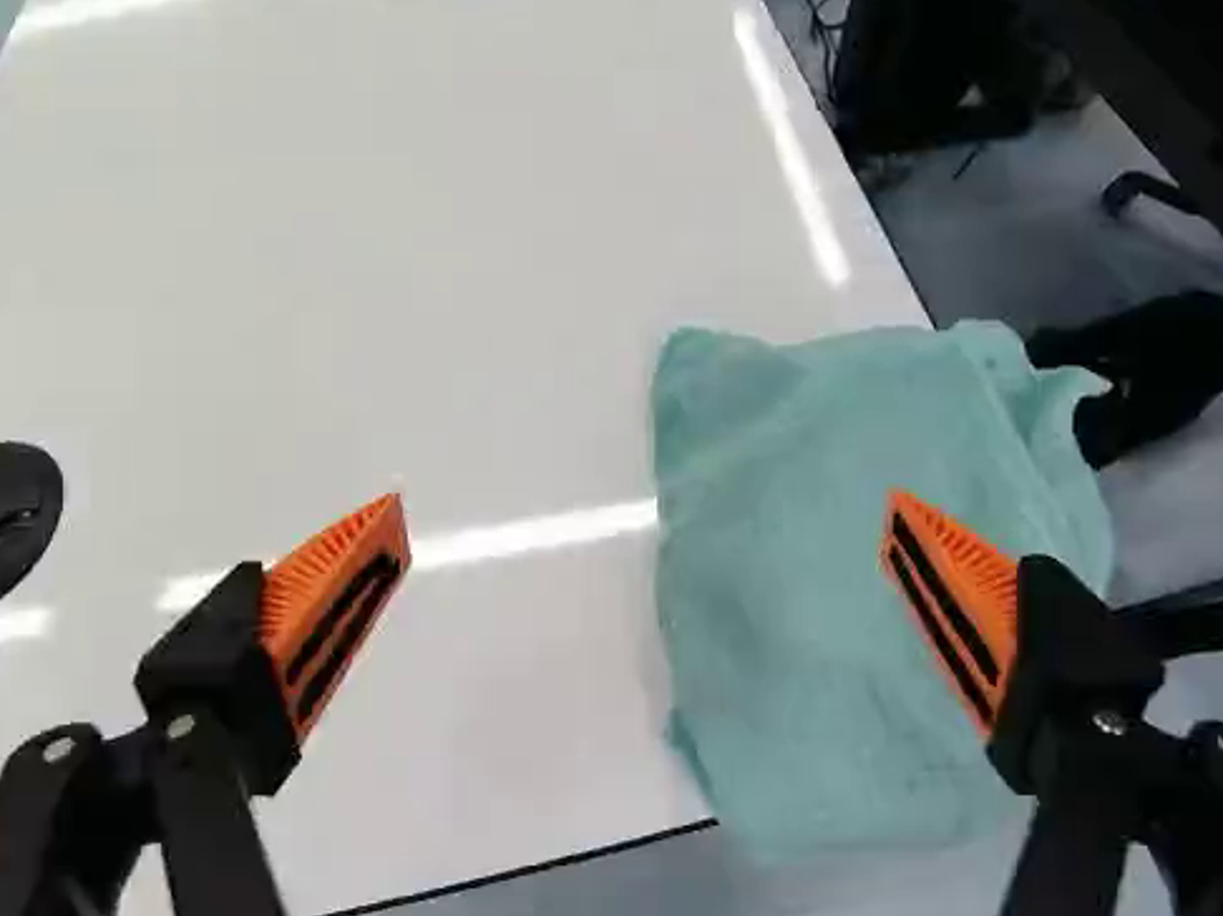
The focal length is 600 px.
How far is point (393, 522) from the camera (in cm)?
17.6
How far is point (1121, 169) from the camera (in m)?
1.401
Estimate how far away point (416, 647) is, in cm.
25.9
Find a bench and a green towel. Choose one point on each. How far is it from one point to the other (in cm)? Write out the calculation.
Bench: pixel (313, 252), depth ≈ 36.0 cm
Green towel: pixel (831, 615), depth ≈ 21.8 cm
Gap across the image ≈ 31.0 cm
Depth gap = 36.0 - 21.8 = 14.2 cm
Distance = sqrt(gap across the image^2 + depth gap^2) = sqrt(31.0^2 + 14.2^2) = 34.1 cm
